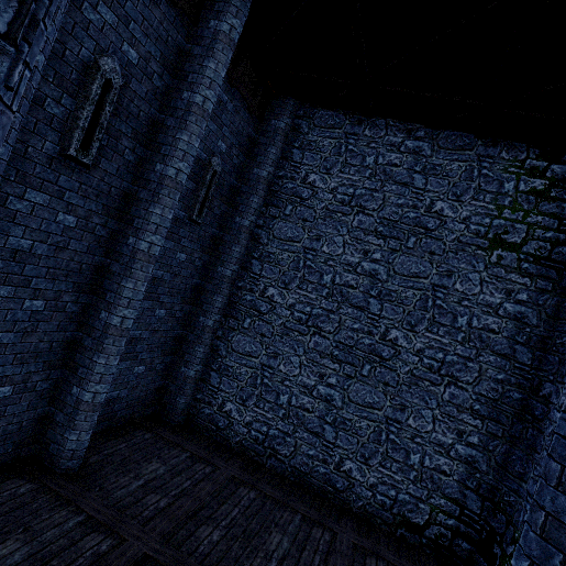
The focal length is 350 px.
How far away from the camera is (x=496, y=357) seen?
7.90 meters

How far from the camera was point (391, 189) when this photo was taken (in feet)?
30.1

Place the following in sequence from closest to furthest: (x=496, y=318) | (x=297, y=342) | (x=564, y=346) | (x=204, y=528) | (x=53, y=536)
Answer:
(x=53, y=536)
(x=204, y=528)
(x=564, y=346)
(x=496, y=318)
(x=297, y=342)

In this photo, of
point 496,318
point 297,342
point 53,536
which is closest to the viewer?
point 53,536

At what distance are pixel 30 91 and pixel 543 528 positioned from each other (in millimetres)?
6657

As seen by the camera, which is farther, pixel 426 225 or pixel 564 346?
pixel 426 225

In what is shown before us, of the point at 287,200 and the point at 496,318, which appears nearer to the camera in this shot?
the point at 496,318

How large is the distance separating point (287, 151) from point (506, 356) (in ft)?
25.9

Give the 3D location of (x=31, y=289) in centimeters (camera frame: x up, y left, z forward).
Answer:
(-10, 403, 597)

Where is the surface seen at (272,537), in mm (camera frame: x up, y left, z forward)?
(-4918, 188, 6830)

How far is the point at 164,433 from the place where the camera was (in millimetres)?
9323

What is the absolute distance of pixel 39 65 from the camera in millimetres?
4306

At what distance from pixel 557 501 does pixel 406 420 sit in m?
6.20

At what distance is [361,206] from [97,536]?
866cm

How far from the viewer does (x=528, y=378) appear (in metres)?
7.54

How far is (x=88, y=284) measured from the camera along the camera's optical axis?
690 centimetres

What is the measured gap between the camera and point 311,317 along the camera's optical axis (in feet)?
31.0

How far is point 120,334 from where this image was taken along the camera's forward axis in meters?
6.91

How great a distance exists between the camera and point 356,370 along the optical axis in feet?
29.2

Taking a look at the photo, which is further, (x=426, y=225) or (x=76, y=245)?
(x=426, y=225)

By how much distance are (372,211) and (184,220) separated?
482cm

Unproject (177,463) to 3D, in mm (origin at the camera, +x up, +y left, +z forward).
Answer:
(-4140, 2391, 8284)

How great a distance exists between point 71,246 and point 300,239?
5444mm
